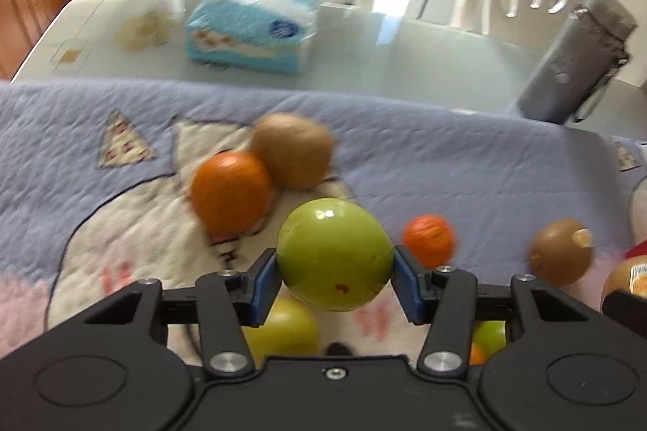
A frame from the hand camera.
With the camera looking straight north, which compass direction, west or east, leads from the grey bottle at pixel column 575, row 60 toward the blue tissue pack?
West.

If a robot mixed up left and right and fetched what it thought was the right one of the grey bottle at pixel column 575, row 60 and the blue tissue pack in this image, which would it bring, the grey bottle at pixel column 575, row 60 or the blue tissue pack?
The blue tissue pack.

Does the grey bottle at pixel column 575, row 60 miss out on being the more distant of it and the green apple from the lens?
No.

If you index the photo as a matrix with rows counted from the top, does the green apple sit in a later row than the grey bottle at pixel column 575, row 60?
Yes.

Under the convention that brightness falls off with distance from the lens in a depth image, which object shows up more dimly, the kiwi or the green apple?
The kiwi.

